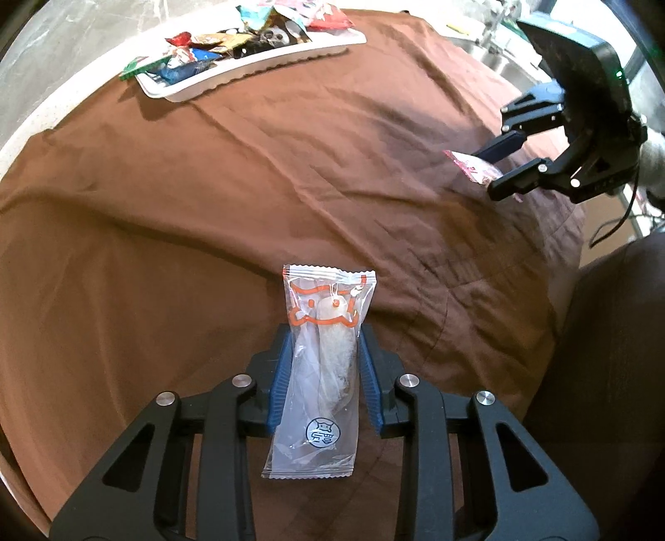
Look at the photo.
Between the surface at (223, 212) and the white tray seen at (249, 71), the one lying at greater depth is the white tray seen at (249, 71).
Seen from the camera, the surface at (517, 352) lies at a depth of 7.0 inches.
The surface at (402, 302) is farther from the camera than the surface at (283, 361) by 3.3 inches.
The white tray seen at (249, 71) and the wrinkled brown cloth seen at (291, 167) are 6.2 inches apart.
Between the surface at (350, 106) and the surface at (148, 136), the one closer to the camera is the surface at (148, 136).
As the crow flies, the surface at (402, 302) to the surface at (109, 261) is 8.6 inches.
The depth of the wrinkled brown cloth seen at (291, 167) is 7.7 inches.
